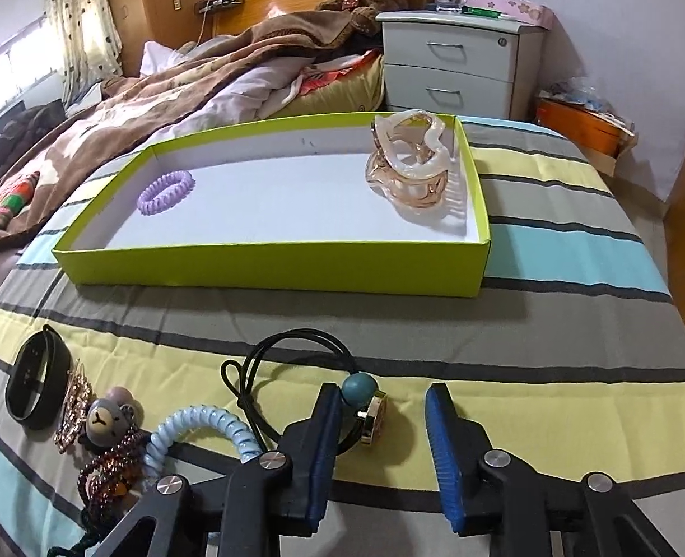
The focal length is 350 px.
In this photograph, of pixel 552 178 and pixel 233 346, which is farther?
pixel 552 178

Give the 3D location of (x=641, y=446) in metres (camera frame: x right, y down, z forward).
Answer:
(0.118, 0.065, 0.086)

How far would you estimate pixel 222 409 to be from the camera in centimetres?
12.3

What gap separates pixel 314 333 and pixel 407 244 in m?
0.055

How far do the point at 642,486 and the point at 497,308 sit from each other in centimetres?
10.5

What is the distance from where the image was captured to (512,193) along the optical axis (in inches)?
8.15

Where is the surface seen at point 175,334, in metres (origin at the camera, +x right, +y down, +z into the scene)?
(-0.086, 0.027, 0.160)

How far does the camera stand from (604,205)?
19.1cm

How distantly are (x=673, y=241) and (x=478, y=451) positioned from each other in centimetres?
123.9

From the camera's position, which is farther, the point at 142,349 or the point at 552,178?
the point at 552,178

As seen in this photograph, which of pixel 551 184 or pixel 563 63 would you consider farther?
pixel 563 63

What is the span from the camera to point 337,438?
0.090 m

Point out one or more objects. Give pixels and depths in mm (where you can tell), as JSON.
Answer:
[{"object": "blue spiral tie", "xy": [198, 424]}, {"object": "teal bead", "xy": [358, 387], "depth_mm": 110}, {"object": "purple spiral hair tie", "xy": [166, 192]}, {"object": "white nightstand", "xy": [451, 67], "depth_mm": 773}, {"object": "bear charm", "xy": [103, 417], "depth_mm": 105}, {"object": "gold chain", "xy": [73, 408]}]

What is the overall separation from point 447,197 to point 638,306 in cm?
12.5

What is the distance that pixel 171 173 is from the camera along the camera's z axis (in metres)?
0.295

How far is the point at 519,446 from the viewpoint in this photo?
4.00 inches

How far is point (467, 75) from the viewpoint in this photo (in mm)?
763

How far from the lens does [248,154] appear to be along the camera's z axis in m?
0.275
